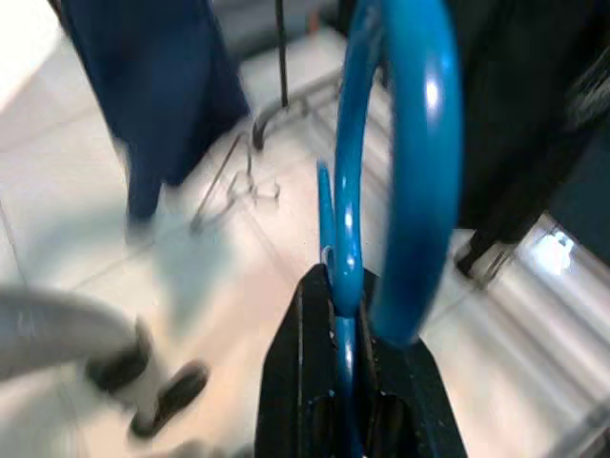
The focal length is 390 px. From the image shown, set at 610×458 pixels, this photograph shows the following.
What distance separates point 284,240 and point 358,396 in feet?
3.009

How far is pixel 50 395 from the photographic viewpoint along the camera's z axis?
853 millimetres

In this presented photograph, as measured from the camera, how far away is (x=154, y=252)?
99.7 centimetres

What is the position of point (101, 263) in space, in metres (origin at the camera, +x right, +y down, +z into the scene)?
(-0.512, 0.092, 0.988)

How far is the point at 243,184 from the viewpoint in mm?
1075

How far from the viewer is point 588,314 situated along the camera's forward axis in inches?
33.93

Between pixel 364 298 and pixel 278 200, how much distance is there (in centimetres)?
96.9

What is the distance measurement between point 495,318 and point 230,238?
64.9 centimetres

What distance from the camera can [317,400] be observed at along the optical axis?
0.065 m

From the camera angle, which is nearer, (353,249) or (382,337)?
(382,337)

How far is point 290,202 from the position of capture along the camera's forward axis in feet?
3.412

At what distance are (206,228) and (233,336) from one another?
0.293 m

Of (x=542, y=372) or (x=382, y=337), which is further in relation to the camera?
(x=542, y=372)

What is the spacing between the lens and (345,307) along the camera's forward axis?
0.080 meters

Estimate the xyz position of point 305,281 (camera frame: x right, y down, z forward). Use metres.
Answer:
(0.000, 0.012, 0.087)

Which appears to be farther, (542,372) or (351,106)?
(542,372)

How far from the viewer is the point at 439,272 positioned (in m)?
0.061

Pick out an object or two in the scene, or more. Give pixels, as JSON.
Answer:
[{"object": "blue hanger", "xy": [422, 181]}]
